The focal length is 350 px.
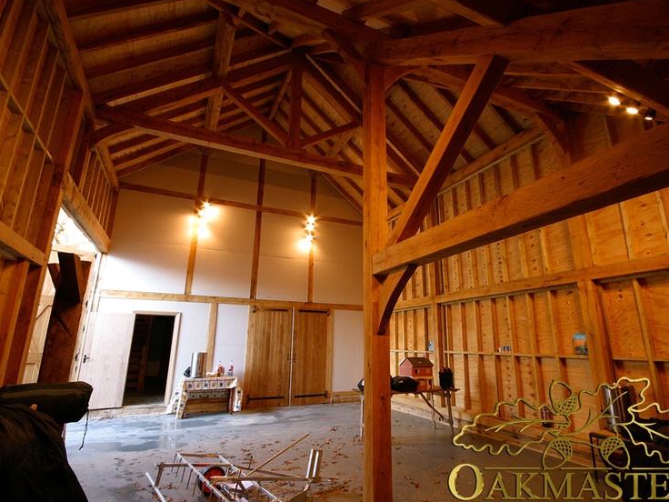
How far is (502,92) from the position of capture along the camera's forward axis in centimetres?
439

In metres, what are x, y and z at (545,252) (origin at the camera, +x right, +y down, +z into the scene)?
(3.13, 0.02, 5.10)

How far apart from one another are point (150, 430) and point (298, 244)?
17.3 ft

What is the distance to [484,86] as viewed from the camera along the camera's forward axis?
250cm

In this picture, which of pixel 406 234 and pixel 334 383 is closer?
pixel 406 234

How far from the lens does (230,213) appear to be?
9.05 metres

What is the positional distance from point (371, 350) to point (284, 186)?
7.43 m

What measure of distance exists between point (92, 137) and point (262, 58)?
3.29 meters

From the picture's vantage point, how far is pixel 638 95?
2753mm

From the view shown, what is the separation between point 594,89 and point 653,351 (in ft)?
9.44

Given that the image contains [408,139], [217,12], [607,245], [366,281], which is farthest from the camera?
[408,139]

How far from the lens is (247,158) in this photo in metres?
9.52

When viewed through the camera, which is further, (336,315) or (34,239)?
(336,315)

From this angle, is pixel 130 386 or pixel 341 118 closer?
pixel 341 118

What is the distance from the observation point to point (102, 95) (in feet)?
16.9

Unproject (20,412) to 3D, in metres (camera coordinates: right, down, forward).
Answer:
(-1.48, 0.76, 1.69)

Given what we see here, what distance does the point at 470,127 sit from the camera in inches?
101

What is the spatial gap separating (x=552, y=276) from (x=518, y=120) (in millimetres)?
2645

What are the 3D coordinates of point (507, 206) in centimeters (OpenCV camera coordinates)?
(94, -24, 187)

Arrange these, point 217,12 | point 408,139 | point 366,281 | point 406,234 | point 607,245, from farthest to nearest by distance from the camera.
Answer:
point 408,139
point 217,12
point 607,245
point 366,281
point 406,234

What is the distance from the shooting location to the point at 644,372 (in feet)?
12.5

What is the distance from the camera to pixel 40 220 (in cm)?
405

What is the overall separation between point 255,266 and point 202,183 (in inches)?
98.1
